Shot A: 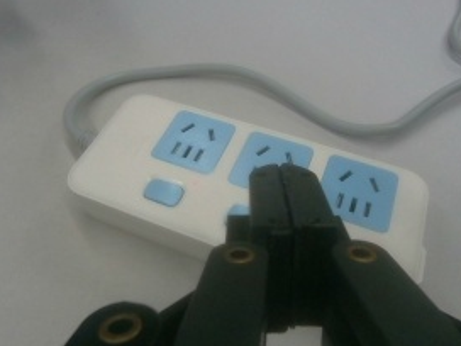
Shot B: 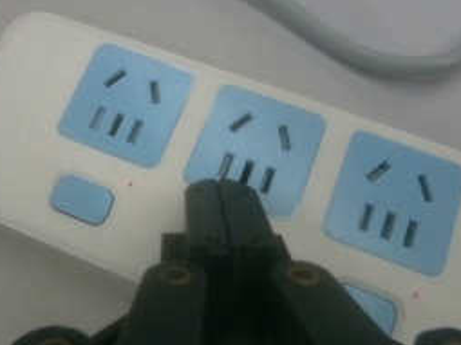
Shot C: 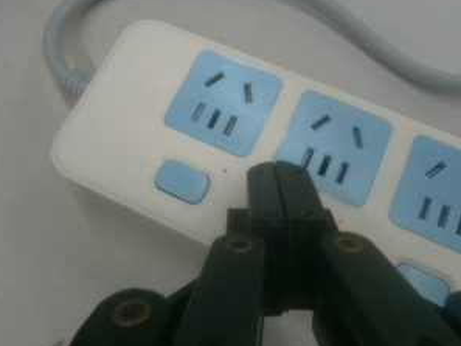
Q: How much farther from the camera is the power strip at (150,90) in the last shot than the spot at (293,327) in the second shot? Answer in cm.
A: 6.3 centimetres
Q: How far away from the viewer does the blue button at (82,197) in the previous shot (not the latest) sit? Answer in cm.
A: 11.1 centimetres
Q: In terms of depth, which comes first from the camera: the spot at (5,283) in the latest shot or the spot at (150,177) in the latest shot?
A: the spot at (150,177) in the latest shot
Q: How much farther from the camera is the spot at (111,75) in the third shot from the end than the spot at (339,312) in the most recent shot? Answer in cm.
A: 19.2 centimetres
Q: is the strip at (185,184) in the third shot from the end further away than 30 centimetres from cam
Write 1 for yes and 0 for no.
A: 0
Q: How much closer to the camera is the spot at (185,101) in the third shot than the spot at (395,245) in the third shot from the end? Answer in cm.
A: 3.1 centimetres
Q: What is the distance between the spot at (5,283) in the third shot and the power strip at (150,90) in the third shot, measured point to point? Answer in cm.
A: 9.8 centimetres
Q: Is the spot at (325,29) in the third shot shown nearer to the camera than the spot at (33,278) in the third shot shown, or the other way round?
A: the spot at (33,278) in the third shot shown
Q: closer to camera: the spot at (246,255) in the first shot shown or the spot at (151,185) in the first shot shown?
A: the spot at (246,255) in the first shot shown
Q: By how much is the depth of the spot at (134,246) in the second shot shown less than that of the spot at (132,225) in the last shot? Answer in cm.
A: 3.4 centimetres
